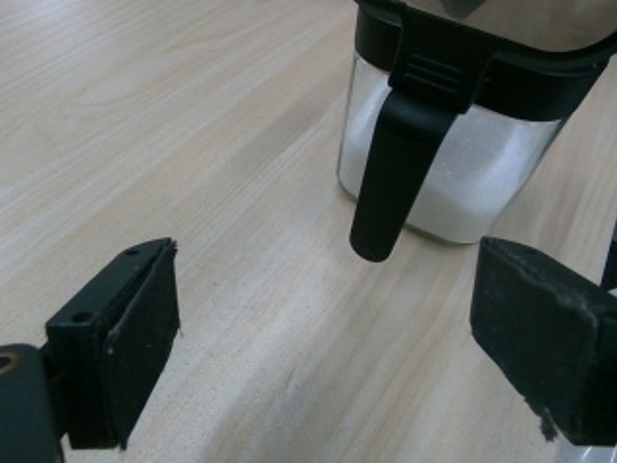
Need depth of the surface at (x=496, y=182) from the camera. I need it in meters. I'd say 0.147 m.
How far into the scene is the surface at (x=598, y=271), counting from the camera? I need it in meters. It's 0.176 m away.
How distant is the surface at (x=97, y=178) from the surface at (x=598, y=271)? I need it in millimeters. ~222 mm
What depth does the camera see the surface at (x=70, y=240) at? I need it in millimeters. The surface at (x=70, y=240) sits about 169 mm away.
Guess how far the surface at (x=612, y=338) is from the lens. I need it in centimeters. 6.5 cm, roughly.
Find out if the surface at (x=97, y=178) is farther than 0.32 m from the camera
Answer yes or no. No.
